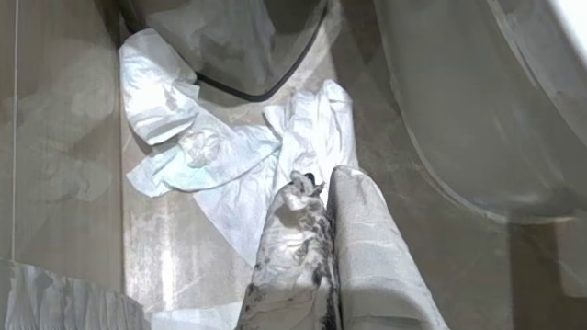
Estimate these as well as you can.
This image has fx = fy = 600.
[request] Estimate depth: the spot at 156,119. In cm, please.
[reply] 60.2 centimetres
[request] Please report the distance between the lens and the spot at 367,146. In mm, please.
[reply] 705 millimetres
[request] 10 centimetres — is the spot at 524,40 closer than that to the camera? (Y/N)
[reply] N
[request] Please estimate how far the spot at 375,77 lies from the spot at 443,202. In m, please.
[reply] 0.170 metres
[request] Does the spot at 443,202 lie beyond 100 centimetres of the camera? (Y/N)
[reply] N
